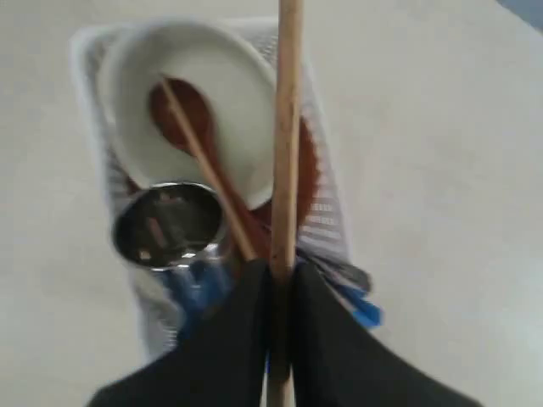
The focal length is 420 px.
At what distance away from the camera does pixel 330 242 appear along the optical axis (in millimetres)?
319

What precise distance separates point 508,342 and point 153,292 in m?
0.362

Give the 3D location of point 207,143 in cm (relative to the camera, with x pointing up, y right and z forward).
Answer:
(3.1, -4.4, 29.3)

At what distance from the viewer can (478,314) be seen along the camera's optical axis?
0.412 metres

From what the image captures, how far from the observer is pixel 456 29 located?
16.35 inches

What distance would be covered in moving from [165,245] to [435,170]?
0.903 feet

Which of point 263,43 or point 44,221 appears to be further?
point 263,43

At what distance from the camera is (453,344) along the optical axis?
0.404m

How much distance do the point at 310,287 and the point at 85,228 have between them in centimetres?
27.6

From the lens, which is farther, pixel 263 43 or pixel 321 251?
pixel 263 43

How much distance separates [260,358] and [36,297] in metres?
0.311

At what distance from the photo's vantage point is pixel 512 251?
1.388 ft

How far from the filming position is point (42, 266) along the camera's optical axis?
1.052 feet

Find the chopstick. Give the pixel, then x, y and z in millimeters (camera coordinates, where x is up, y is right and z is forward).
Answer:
(287, 128), at (15, 4, 109)

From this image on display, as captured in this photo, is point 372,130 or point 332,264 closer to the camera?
point 332,264

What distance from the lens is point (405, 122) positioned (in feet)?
1.309

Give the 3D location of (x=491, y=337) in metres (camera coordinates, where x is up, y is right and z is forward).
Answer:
(-0.148, 0.217, 0.414)

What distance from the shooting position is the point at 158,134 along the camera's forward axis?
30.2 centimetres
